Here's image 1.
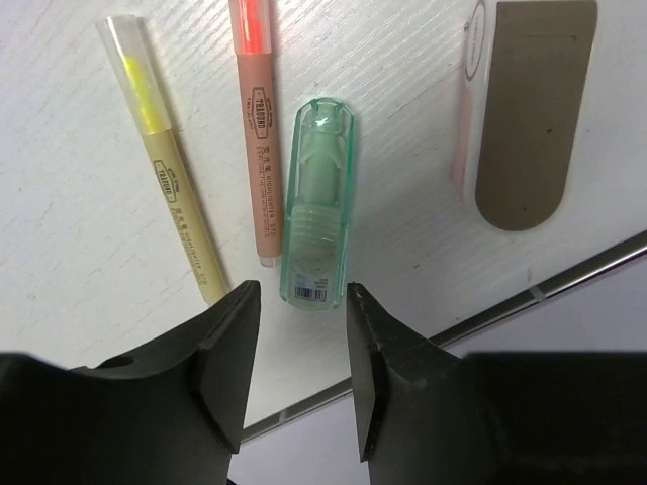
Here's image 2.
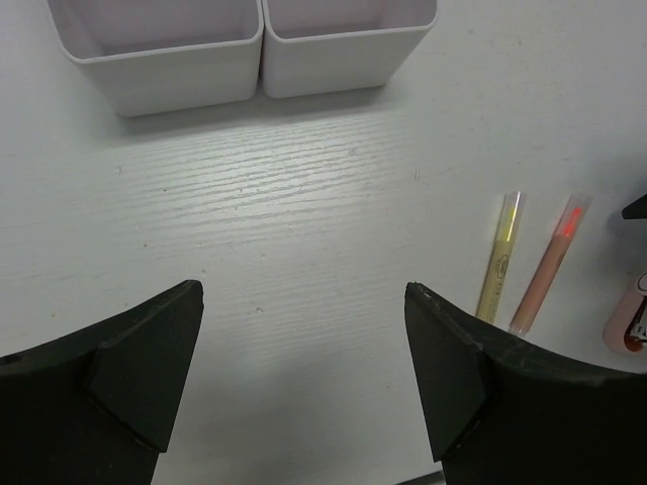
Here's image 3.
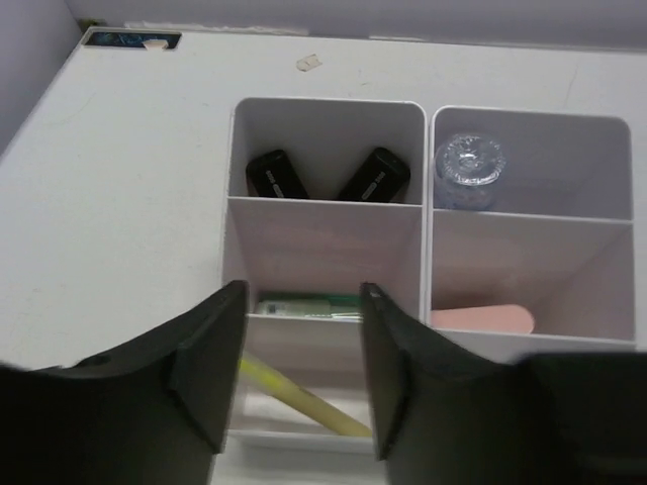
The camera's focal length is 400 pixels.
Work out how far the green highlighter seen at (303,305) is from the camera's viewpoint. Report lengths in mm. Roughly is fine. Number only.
266
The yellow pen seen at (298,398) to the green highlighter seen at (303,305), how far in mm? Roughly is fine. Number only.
90
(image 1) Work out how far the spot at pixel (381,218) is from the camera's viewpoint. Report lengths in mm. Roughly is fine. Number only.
159
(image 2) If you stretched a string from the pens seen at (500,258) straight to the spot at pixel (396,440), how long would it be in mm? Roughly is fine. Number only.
144
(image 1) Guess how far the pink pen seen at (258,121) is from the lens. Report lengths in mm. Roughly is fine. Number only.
139
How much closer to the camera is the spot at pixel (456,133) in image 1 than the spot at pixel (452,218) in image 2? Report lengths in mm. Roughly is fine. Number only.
141
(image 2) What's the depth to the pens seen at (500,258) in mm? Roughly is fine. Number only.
277
